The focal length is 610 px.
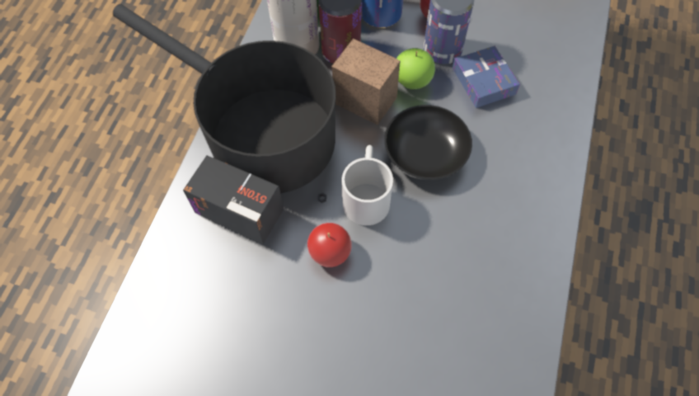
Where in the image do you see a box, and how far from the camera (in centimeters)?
[234,199], 82.8 centimeters

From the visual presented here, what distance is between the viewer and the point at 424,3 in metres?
1.035

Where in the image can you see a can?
[339,25]

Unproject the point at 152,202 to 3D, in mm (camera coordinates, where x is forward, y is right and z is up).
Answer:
(1833, -591, -14)

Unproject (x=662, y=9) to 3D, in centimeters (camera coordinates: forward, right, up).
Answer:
(217.5, 111.7, 67.2)

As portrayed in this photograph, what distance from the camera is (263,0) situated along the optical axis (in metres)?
1.093

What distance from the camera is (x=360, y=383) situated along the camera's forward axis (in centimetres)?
78.8

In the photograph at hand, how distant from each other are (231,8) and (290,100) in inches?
53.10

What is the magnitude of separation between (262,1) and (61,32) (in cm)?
137.2

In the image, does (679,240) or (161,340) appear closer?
(161,340)

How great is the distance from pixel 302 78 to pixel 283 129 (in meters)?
0.084

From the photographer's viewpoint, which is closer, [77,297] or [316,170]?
[316,170]

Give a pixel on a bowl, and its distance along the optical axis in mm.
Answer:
(428, 142), 950 mm

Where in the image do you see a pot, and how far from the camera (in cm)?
[259, 105], 98.4 cm

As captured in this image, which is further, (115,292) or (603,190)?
(603,190)

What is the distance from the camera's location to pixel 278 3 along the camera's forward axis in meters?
0.915

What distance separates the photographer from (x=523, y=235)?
2.892ft

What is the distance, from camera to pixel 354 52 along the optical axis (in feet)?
3.011

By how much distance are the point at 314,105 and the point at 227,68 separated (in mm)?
150

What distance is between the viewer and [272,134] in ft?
3.144

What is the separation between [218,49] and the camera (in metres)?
2.101
